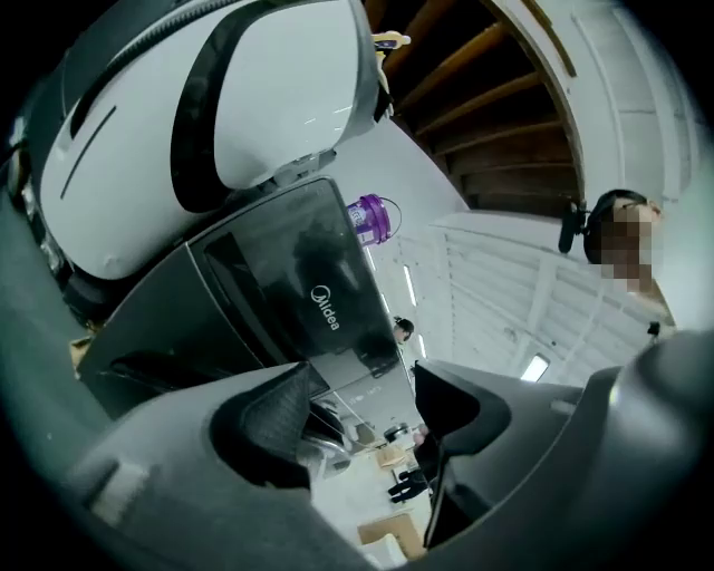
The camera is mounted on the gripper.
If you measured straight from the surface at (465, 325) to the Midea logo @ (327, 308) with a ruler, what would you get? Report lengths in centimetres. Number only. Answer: 357
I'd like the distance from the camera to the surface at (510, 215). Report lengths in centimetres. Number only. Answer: 119
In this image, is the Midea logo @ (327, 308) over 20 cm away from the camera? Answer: No.
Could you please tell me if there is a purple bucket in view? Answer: Yes, there is a purple bucket with a thin handle.
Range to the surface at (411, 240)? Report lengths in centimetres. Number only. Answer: 371
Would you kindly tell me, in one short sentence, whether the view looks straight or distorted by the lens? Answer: The view is strongly distorted by a wide fisheye lens, with dark corners around it.
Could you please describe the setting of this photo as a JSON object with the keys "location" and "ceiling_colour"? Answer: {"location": "indoors", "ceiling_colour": "white"}
